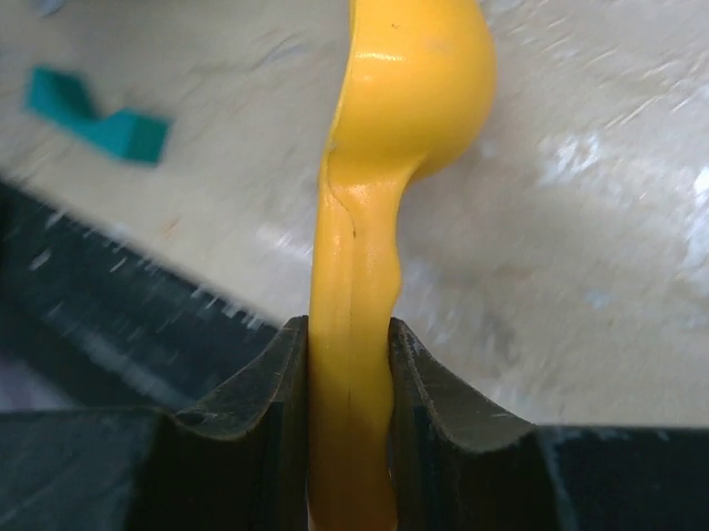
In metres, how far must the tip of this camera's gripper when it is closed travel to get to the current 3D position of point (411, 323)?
0.06

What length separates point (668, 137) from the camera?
162 mm

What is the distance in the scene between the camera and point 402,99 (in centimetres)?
11.1

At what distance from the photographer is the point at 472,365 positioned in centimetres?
19.5

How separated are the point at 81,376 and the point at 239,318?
11.2 cm

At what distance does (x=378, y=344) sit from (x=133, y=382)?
19.0cm

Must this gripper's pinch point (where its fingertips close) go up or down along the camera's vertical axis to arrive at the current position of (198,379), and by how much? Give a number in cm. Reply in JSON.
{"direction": "down", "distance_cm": 3.0}

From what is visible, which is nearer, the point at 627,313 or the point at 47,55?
the point at 627,313

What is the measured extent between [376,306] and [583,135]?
109 mm

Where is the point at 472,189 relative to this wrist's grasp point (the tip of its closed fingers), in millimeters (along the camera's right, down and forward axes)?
(47, -58, 40)

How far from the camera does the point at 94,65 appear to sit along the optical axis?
24.9 cm

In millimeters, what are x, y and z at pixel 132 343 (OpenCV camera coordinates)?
(-118, 42, 255)

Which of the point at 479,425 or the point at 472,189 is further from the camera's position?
the point at 472,189

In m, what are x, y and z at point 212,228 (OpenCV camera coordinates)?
(-0.069, -0.018, 0.234)

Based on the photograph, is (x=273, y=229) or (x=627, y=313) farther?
(x=273, y=229)

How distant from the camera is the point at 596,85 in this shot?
6.61 inches

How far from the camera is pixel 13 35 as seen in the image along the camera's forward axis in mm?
268

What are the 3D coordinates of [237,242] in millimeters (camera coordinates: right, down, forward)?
(-56, -11, 230)

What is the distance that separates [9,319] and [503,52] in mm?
307

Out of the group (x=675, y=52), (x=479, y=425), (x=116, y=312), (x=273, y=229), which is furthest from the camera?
(x=116, y=312)

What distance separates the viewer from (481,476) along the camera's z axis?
4.4 centimetres

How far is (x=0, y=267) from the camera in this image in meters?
0.29

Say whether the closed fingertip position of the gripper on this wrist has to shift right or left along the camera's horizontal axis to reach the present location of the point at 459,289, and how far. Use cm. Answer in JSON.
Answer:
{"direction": "right", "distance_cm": 4.4}

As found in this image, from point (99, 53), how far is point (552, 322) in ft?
0.83

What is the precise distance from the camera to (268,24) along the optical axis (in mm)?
211

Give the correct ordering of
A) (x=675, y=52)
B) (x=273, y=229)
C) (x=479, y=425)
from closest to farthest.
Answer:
1. (x=479, y=425)
2. (x=675, y=52)
3. (x=273, y=229)

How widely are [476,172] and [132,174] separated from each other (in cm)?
17.4
